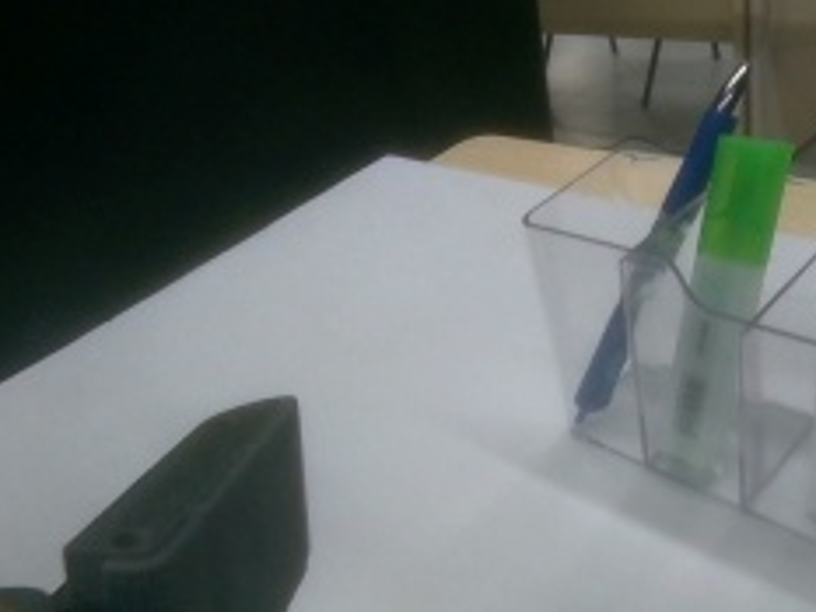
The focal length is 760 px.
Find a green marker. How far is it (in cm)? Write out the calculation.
Position in the image: (751, 169)
Opposite edges: (689, 482), (755, 142)
Apparent span = √((755 − 689)² + (482 − 142)²) = 346 px
Real span ≈ 12.2 cm
Depth = focal length × real span / apparent span = 760 × 12.2 / 346 = 26.8 cm
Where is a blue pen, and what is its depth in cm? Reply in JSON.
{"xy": [590, 396], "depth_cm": 29.8}
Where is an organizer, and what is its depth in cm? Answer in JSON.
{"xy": [775, 459], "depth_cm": 24.7}
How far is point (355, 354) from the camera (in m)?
0.402
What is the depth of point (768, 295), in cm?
25.2
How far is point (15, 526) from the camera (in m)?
0.347
